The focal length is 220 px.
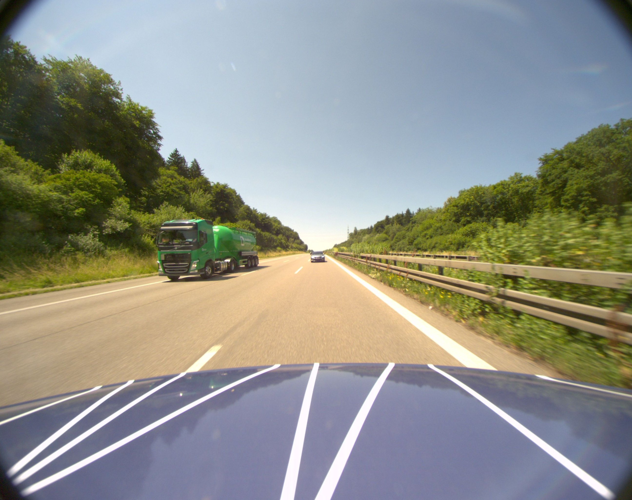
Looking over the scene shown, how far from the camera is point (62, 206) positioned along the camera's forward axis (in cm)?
1776

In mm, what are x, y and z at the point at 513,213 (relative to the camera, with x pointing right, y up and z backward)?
(46304, 9266, -52236)

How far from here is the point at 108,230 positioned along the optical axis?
65.2 feet

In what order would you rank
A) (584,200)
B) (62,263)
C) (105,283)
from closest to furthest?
(105,283) < (62,263) < (584,200)

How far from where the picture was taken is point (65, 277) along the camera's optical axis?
13658 millimetres

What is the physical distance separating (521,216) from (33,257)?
249 feet

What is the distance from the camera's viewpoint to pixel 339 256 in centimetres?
3487

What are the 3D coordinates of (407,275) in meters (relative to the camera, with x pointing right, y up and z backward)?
(3.20, -0.81, -7.90)

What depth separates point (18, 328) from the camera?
550cm

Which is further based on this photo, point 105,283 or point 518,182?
point 518,182

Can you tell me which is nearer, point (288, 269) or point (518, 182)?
point (288, 269)

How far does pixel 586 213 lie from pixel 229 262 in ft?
175

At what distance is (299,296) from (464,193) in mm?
63675

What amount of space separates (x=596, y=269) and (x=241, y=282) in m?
12.4

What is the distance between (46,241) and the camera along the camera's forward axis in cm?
1569

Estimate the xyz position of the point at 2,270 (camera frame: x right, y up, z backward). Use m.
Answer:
(-16.95, -0.98, -11.95)

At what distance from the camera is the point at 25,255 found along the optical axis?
1375 cm

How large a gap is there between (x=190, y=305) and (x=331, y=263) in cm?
1965

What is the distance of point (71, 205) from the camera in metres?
18.7

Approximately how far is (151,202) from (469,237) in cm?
6881

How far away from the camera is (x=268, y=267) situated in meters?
22.9

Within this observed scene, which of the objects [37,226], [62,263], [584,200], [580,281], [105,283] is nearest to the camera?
[580,281]

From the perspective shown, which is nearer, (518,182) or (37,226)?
(37,226)
